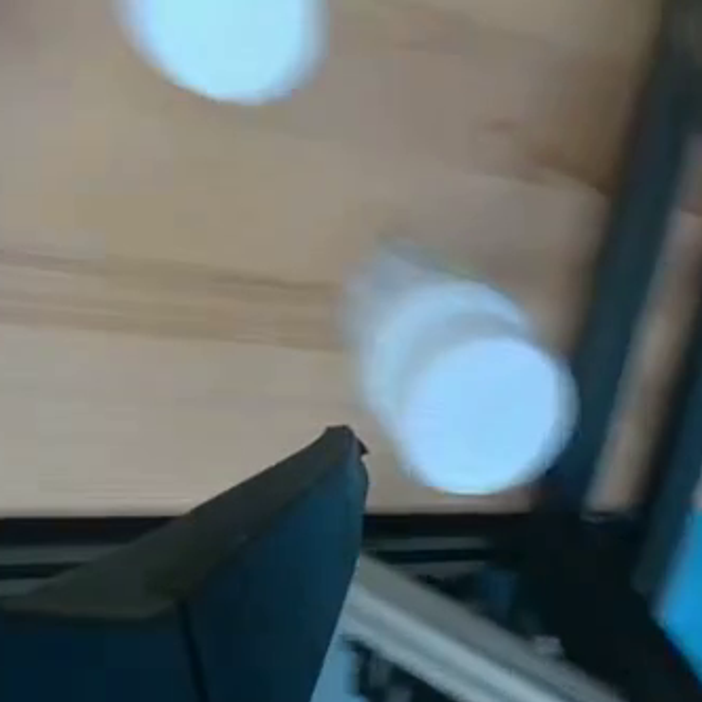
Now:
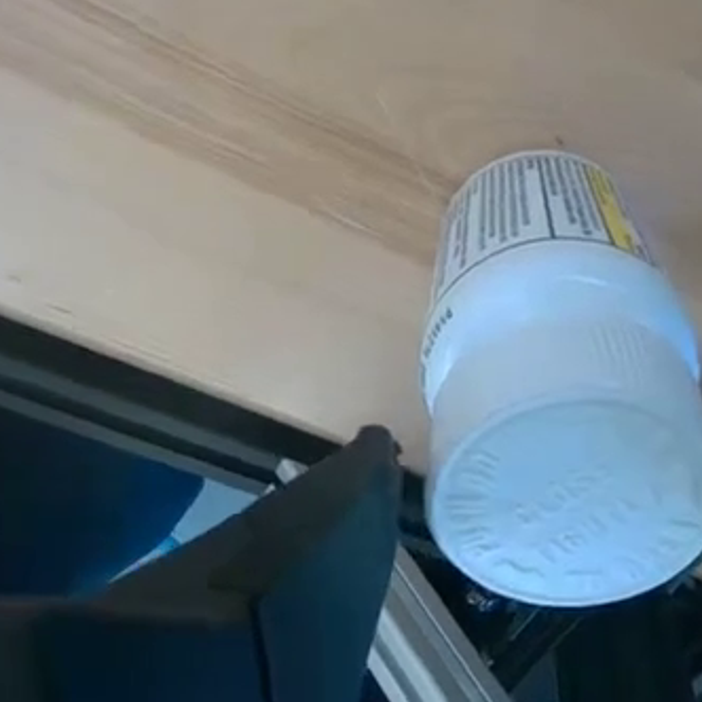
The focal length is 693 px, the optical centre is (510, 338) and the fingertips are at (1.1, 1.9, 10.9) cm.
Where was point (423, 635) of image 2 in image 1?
[453, 626]
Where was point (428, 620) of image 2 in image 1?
[455, 617]
